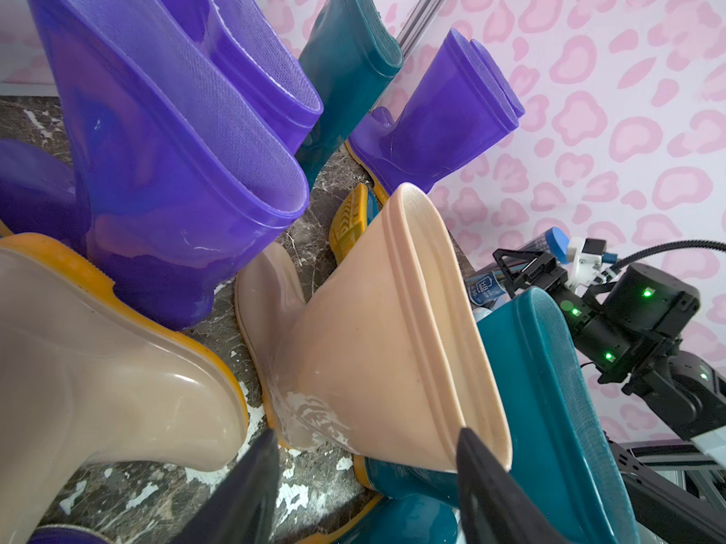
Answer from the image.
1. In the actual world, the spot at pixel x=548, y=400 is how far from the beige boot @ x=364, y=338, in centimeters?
14.9 cm.
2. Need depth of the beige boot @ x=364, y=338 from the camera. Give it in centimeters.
20.4 cm.
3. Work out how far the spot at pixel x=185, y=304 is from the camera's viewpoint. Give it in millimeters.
290 mm.
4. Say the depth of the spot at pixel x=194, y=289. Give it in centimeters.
26.6 cm.
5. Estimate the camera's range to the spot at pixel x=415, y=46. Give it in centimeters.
72.1 cm.
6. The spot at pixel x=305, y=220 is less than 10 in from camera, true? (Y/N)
N.
